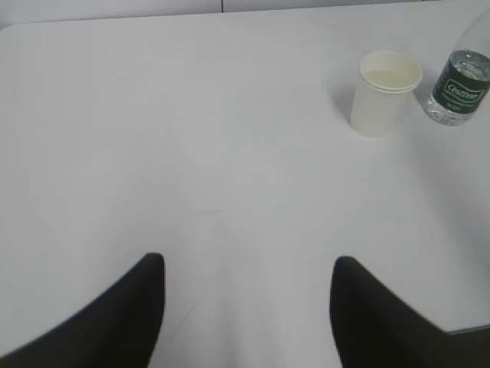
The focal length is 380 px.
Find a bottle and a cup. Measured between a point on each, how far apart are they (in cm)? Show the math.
Bottle: at (462, 87), depth ≈ 45.7 cm
Cup: at (390, 73), depth ≈ 47.2 cm
Offset in the image plane ≈ 8.3 cm
Depth offset = 47.2 - 45.7 = 1.5 cm
Straight-line distance = sqrt(offset in the image plane^2 + depth offset^2) = sqrt(8.3^2 + 1.5^2) = 8.4 cm
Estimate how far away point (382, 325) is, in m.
0.08
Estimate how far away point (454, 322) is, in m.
0.34
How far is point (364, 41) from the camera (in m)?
0.63
